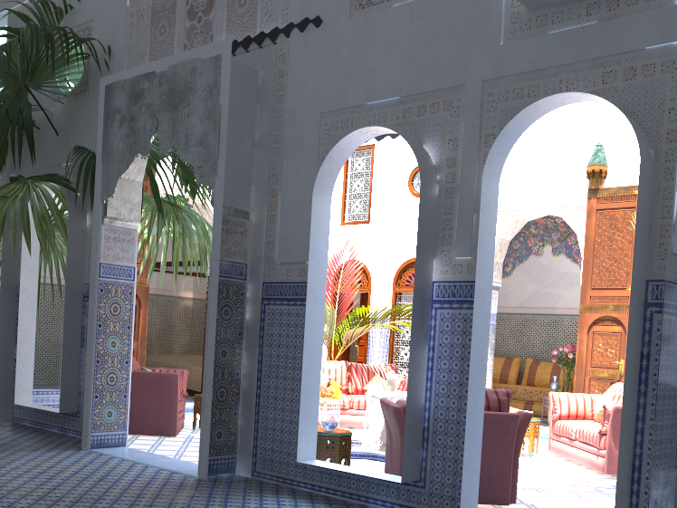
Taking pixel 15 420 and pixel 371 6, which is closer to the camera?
pixel 371 6

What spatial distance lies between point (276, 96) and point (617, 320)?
15.4 feet

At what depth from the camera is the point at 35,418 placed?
231 inches

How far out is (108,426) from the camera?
5013 mm

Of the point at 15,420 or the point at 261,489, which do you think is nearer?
the point at 261,489

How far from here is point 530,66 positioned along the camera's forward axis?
356cm

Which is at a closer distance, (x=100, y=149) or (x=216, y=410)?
(x=216, y=410)

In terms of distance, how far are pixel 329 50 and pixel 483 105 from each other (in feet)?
3.34

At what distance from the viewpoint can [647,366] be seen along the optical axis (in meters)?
3.07

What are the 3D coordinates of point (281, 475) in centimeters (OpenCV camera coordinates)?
(-30, 120, 419)

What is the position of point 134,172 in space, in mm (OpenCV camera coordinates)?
(-1331, -527, 5213)

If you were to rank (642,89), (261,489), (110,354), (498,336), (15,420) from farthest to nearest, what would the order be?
1. (498,336)
2. (15,420)
3. (110,354)
4. (261,489)
5. (642,89)

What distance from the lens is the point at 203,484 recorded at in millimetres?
4032

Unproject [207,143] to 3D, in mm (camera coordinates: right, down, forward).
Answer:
(-721, -600, 4445)

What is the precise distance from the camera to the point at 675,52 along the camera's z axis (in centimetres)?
319

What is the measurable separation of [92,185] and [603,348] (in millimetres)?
5060

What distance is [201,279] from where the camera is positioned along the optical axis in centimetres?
1222

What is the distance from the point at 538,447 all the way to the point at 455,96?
397cm

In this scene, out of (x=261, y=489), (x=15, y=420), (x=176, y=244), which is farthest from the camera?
(x=176, y=244)

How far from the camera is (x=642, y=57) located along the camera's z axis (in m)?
3.27

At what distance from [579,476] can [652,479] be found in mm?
2950

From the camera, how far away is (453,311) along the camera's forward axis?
3644 millimetres

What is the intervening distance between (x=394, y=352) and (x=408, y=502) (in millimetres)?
5833
